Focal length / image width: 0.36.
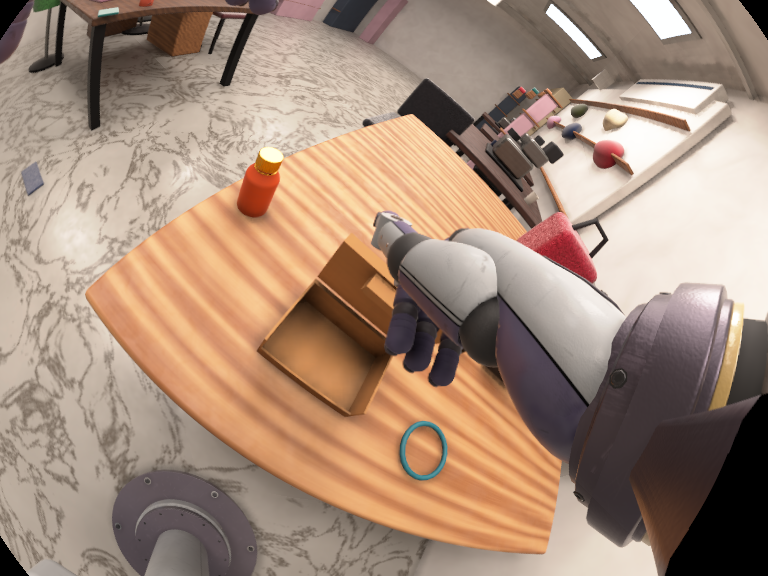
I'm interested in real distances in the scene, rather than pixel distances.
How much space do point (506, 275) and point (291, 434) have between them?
1.149 ft

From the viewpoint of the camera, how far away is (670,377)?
0.98 inches

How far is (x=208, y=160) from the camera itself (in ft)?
4.11

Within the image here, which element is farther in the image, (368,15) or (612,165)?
(368,15)

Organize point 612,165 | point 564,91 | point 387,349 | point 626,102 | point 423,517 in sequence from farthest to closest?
point 564,91 → point 626,102 → point 612,165 → point 423,517 → point 387,349

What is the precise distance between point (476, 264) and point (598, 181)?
8.450 ft

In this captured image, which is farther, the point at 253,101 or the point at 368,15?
the point at 368,15

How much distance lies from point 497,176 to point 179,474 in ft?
7.35

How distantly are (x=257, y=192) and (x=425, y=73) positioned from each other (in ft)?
27.86

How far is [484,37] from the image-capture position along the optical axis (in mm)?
4884

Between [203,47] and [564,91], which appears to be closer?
[203,47]

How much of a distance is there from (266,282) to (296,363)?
13.4 cm

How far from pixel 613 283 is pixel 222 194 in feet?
5.90

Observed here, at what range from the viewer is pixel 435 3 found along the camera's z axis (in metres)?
4.59

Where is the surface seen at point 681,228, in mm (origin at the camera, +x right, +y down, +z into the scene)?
(1678, -336, 869)

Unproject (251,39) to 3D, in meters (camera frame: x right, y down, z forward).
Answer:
(-1.750, -3.282, 2.274)

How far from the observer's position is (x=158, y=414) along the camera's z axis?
672 millimetres

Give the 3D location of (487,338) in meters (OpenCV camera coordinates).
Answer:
(0.031, 0.015, 0.077)

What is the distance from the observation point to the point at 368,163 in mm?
733

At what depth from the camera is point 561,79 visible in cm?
479.6

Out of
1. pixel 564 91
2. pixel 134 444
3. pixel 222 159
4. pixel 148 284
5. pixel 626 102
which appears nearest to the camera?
pixel 148 284

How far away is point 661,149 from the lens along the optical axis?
1.11m

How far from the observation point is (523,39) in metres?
4.50
